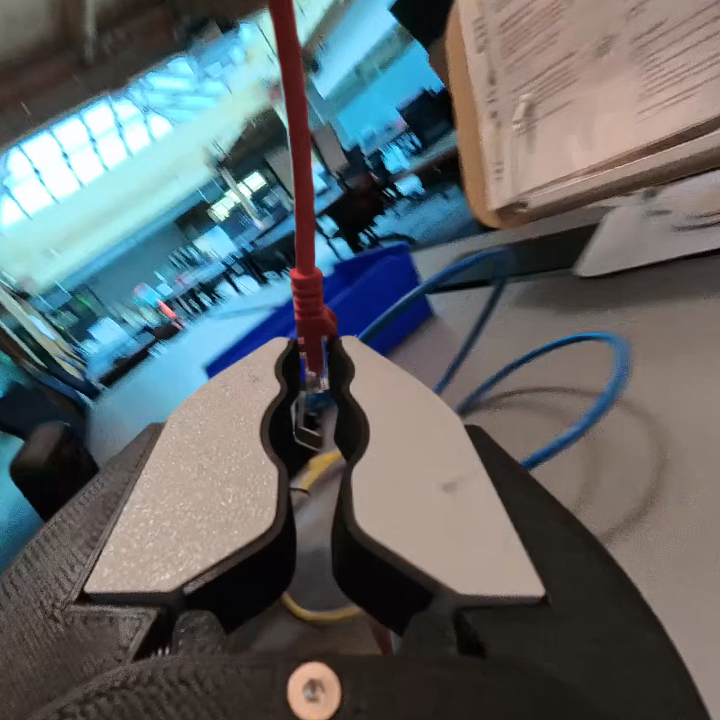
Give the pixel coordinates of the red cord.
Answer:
(309,303)

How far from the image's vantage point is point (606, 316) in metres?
0.42

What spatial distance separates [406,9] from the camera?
1801mm

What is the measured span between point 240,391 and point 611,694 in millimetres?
81

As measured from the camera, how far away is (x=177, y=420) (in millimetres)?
92

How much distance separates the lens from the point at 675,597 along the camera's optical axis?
21.4 cm

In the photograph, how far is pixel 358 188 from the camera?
373.8 centimetres

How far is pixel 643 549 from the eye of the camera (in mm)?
239

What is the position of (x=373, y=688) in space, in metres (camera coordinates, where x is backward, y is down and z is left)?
(-0.049, 0.036, -0.001)

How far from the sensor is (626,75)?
368 mm

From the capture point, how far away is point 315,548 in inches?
14.16

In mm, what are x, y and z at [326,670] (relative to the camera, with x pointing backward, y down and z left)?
(-51, 36, 4)
